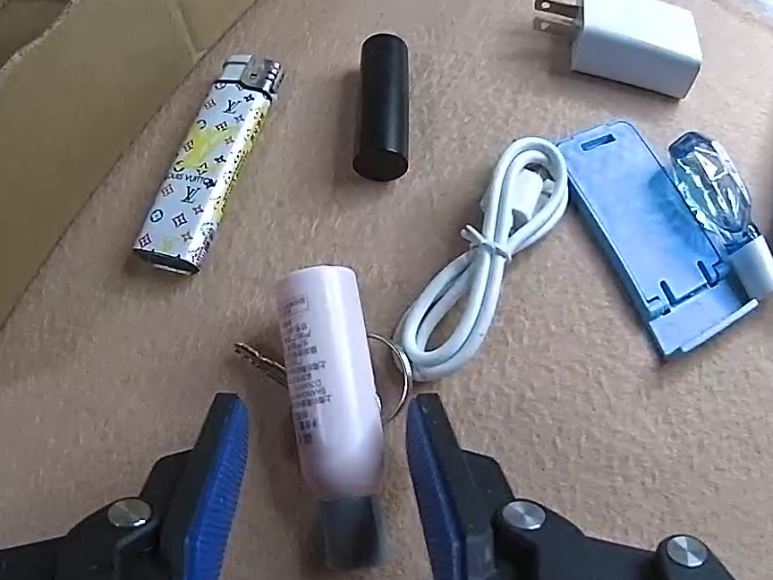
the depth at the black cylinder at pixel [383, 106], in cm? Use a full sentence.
From where the picture was taken, the black cylinder at pixel [383, 106] is about 16.3 cm away.
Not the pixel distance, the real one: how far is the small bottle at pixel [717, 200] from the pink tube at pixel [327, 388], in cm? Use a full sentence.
The Euclidean distance from the small bottle at pixel [717, 200] to the pink tube at pixel [327, 388] measures 12.6 cm.
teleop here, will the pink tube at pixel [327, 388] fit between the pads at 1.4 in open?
Yes.
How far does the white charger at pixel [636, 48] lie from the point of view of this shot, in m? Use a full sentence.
The white charger at pixel [636, 48] is at a depth of 0.158 m.
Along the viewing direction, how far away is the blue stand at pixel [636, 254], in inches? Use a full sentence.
The distance between the lens and the blue stand at pixel [636, 254] is 5.6 in.
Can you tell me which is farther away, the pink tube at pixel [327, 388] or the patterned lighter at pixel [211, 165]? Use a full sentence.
Out of the pink tube at pixel [327, 388] and the patterned lighter at pixel [211, 165], the one further from the camera is the patterned lighter.
